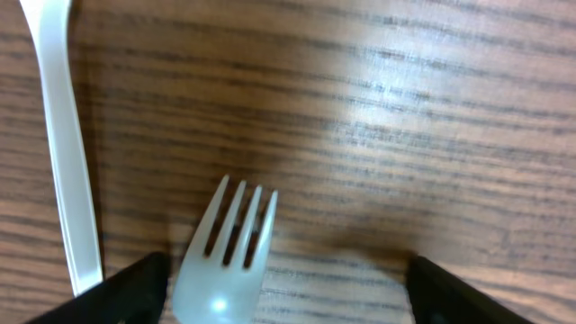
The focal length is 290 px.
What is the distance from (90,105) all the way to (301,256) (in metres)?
0.081

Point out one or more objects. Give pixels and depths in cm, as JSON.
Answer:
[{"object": "translucent white plastic fork", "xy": [220, 262], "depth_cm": 9.3}, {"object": "slim white plastic handle", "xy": [67, 163], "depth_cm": 9.0}]

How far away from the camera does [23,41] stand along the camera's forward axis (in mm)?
83

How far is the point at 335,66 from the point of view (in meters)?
0.082

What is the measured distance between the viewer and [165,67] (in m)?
0.083

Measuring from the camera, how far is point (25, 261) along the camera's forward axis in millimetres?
100

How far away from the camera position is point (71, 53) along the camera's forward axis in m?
0.083

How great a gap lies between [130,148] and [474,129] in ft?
0.340

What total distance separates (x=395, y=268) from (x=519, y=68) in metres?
0.070

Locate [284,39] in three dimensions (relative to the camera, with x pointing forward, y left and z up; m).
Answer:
(0.081, 0.001, 0.034)

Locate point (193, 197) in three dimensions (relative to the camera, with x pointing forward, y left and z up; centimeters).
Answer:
(9.3, 3.0, -1.1)

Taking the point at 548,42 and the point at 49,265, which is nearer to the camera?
the point at 548,42

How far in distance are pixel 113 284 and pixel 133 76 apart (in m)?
0.057

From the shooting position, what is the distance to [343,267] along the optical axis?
98mm

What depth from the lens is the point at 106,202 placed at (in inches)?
3.72

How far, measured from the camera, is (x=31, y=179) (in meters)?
0.093
